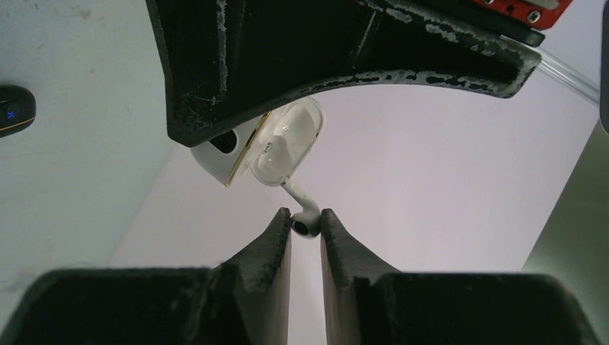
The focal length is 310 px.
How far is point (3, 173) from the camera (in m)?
0.322
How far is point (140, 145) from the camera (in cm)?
57.7
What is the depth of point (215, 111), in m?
0.113
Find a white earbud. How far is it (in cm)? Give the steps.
Location: (305, 219)
Edge pixels: (298, 186), (310, 238)
Apparent span = √((310 - 298)² + (238 - 186)²) = 53 px
Physical span ≈ 2.5 cm
Depth = focal length × physical span / apparent span = 310 × 2.5 / 53 = 14.6 cm
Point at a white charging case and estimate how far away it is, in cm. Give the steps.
Location: (227, 156)
Edge pixels: (214, 176), (323, 125)
Apparent span = √((323 - 214)² + (176 - 125)²) = 120 px
Physical span ≈ 5.5 cm
Depth = focal length × physical span / apparent span = 310 × 5.5 / 120 = 14.2 cm
